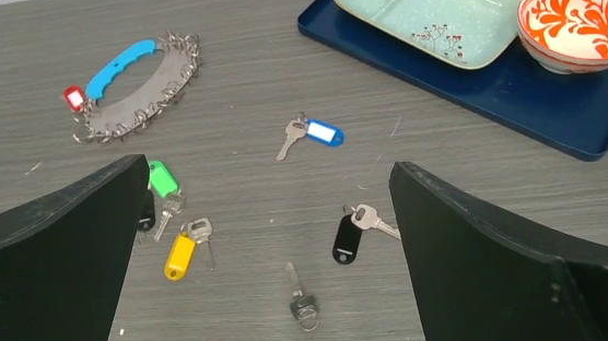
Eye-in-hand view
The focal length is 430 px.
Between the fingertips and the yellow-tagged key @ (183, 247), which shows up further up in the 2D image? the fingertips
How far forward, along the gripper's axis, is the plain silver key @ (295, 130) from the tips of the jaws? around 21.3 cm
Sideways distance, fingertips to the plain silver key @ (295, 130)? right by 2.6 cm
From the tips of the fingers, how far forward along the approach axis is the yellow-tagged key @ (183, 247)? around 9.2 cm
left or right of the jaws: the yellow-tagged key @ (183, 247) left
